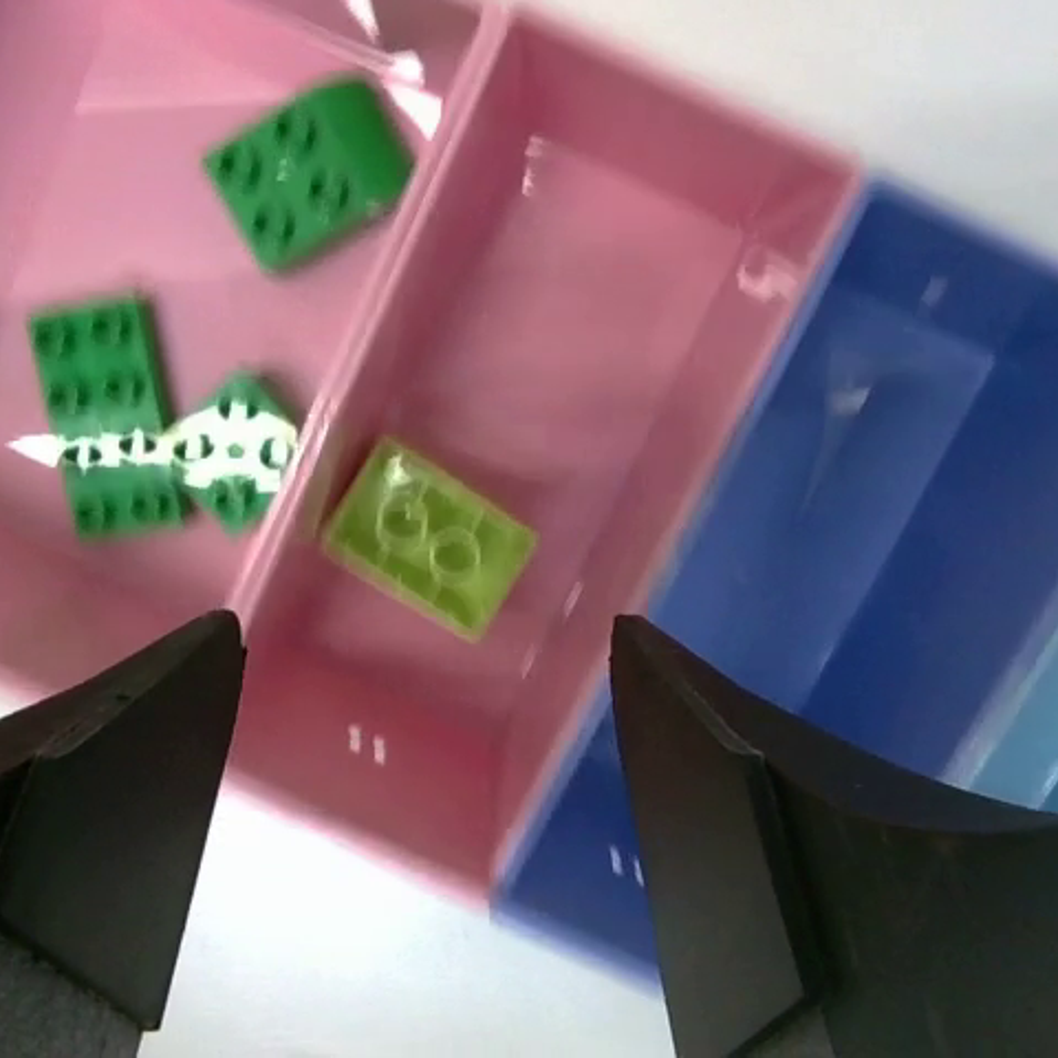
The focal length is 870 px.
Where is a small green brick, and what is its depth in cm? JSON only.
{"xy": [424, 538], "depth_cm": 22.2}
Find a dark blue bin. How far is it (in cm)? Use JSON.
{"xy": [924, 490], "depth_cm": 23.3}
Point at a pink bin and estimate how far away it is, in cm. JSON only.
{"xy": [565, 314], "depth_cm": 23.2}
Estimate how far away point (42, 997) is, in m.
0.080
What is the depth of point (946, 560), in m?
0.210
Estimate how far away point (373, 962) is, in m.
0.268
